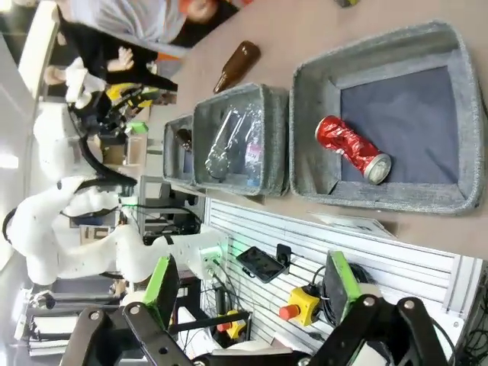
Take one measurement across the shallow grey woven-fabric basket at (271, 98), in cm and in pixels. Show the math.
Actual size ≈ 22.4 cm
Edge pixels: (239, 193), (241, 86)
Apparent size = √((241 − 239)² + (193 − 86)²) = 107 px
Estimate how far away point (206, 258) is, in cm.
101.5
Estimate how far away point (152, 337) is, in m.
0.079
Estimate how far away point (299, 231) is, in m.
0.726
